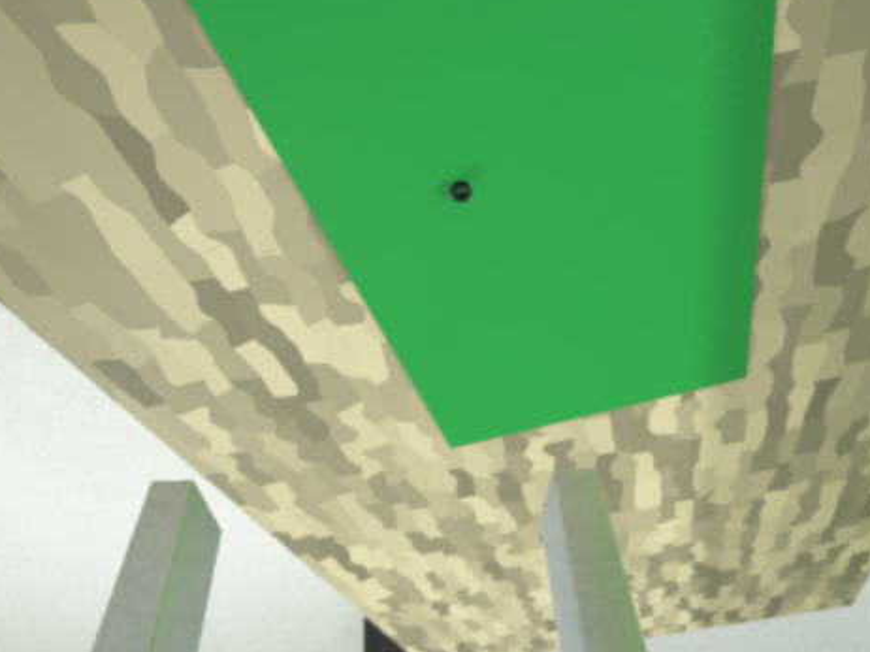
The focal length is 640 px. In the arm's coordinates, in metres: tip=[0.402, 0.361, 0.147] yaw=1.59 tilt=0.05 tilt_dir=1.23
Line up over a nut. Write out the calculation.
Nut: pixel (460, 196)
Where the gripper would land: (367, 19)
Error right in the picture ≈ 0.039 m
Error up in the picture ≈ -0.088 m
Picture right, in the arm's axes = (cos(yaw), sin(yaw)) = (cos(1.59), sin(1.59)) = (-0.019, 1.000)
Picture up, in the arm's axes = (-sin(yaw), cos(yaw)) = (-1.000, -0.019)
Move = error right × picture right + error up × picture up = 0.039 × (-0.019, 1.000) + (-0.088) × (-1.000, -0.019) = (0.087, 0.041) m
New position = tip + move = (0.402, 0.361) + (0.087, 0.041) = (0.489, 0.402) m
Distance to move = √(0.087² + 0.041²) = 0.096 m
Lined up before moving (within 0.02 m)? 0.096 ≥ 0.02, so no
